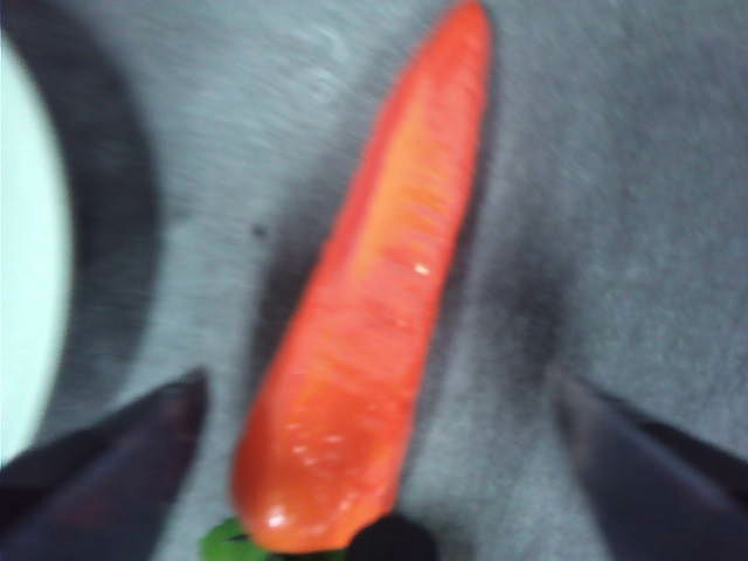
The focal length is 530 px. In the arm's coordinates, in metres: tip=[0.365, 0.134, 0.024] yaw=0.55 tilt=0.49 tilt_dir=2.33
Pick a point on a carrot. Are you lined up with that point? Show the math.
Carrot: pixel (374, 314)
Spot straight below the gripper: (382, 380)
Offset right in the image ≈ 0.000 m
Offset up in the image ≈ 0.016 m
Image right, in the arm's axes = (cos(yaw), sin(yaw)) = (cos(0.55), sin(0.55)) = (0.853, 0.523)
Image up, in the arm's axes = (-sin(yaw), cos(yaw)) = (-0.523, 0.853)
Move = offset right × image right + offset up × image up = 0.000 × (0.853, 0.523) + 0.016 × (-0.523, 0.853) = (-0.008, 0.014) m
Goal = tip + move = (0.365, 0.134) + (-0.008, 0.014) = (0.357, 0.148) m
Length of the move = √((-0.008)² + 0.014²) = 0.016 m
Lined up (within 0.02 m)? 0.016 < 0.02, so yes
